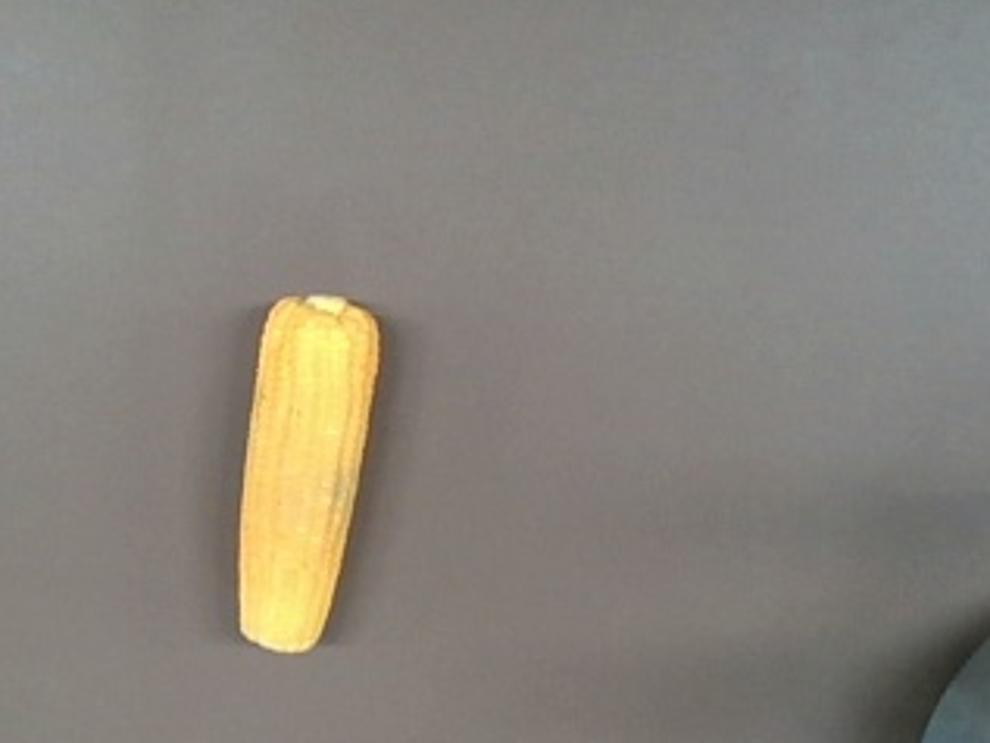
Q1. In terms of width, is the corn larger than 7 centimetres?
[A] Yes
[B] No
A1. B

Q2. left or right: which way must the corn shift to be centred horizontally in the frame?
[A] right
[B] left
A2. A

